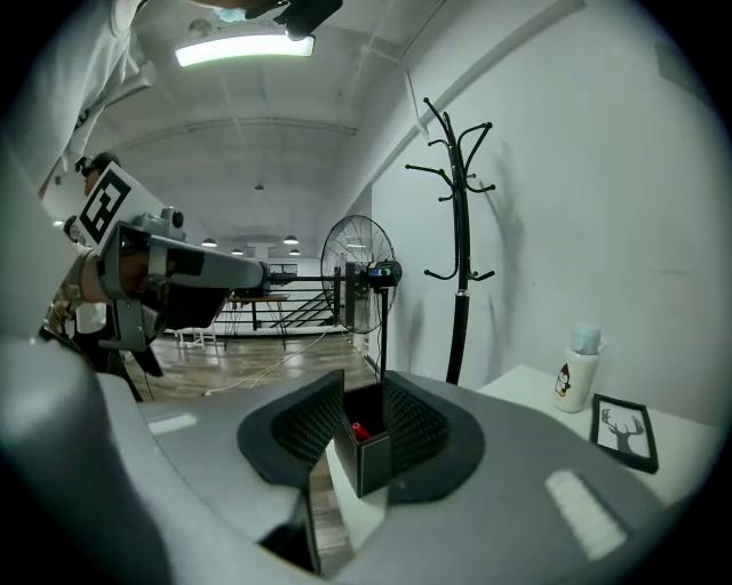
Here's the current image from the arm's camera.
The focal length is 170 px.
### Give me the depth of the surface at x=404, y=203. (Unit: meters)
1.261 meters

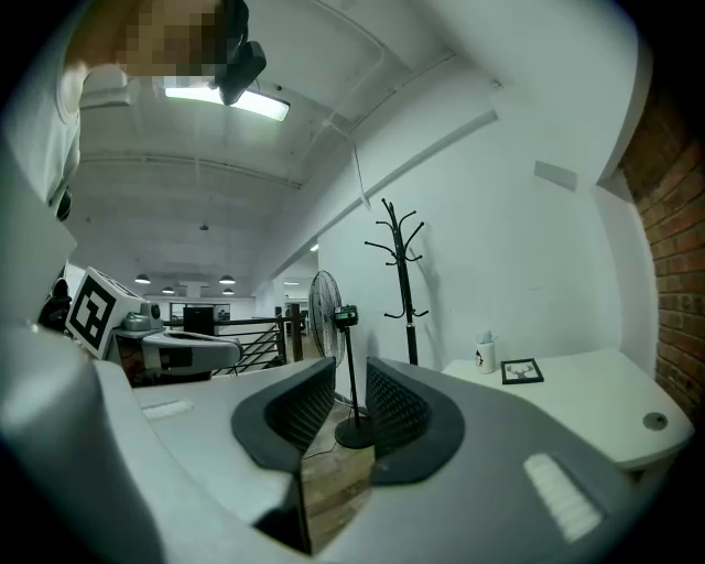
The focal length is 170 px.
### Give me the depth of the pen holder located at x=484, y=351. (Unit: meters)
0.538 meters

